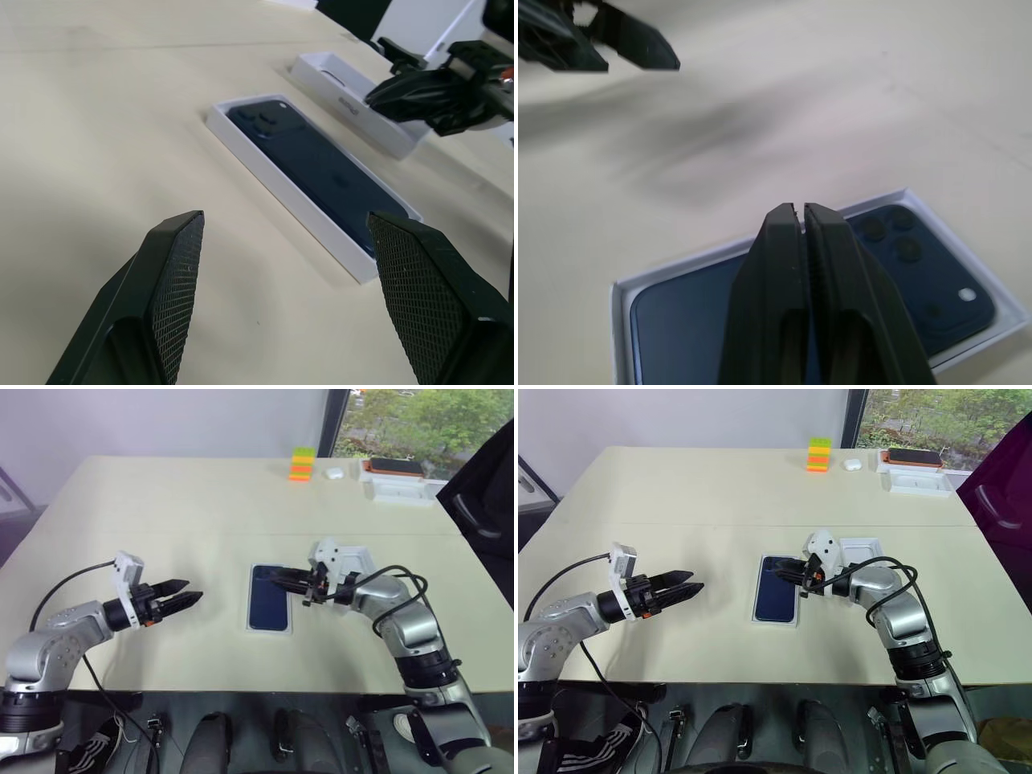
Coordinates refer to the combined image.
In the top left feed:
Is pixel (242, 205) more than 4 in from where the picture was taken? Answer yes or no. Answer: Yes.
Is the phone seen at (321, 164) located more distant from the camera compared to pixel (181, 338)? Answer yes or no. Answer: Yes.
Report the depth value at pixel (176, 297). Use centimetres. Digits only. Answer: 7
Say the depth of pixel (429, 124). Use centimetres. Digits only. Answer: 25
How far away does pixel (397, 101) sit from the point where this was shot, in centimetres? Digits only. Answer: 21
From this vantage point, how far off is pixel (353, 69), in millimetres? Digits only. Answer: 433
